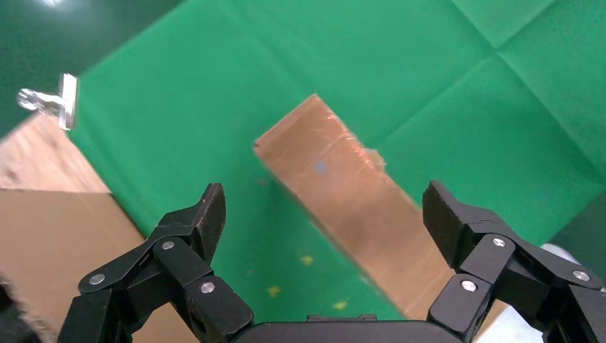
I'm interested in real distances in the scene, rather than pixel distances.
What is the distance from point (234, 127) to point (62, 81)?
21.3cm

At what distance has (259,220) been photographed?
16.24 inches

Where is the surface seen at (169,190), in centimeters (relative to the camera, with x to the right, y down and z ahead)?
(-17.1, 1.9, 39.6)

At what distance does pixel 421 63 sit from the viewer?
0.45 meters

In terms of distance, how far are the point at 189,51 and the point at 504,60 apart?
18.35 inches

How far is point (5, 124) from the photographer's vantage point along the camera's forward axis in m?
0.37

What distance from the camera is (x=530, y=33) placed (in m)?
0.49

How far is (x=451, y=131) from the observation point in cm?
45.7

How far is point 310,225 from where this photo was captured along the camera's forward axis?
0.42 meters

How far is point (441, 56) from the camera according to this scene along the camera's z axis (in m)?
0.46

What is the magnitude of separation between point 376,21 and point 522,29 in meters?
0.24

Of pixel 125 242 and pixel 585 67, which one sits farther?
pixel 585 67

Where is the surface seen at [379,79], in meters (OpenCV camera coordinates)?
(0.107, -0.136, 0.442)

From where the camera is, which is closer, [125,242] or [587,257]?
[125,242]

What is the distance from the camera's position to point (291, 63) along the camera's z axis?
422 mm

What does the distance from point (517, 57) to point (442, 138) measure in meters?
0.19

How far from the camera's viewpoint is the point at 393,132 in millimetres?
443

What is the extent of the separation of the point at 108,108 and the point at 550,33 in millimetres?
662

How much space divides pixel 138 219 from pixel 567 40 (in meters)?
0.70

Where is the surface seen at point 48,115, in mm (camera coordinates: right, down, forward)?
(-310, -73, 374)
